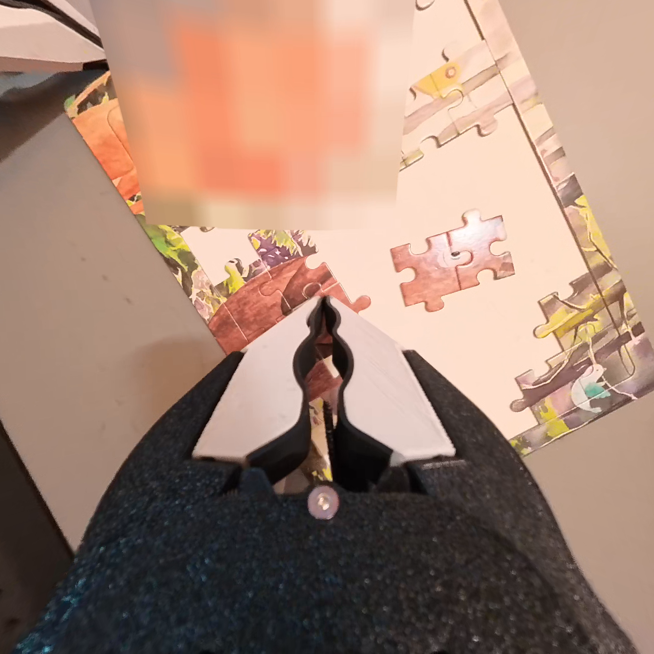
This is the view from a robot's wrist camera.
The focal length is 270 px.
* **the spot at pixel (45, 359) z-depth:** 16.4 cm.
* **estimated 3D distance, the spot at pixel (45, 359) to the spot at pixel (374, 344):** 19.6 cm.
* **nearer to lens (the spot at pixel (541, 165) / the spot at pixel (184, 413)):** The spot at pixel (184, 413).
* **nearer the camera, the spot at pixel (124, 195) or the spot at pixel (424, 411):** The spot at pixel (424, 411).
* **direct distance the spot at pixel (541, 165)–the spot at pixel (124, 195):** 22.8 cm.
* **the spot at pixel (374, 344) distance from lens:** 9.8 cm.
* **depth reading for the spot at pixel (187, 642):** 3.7 cm.
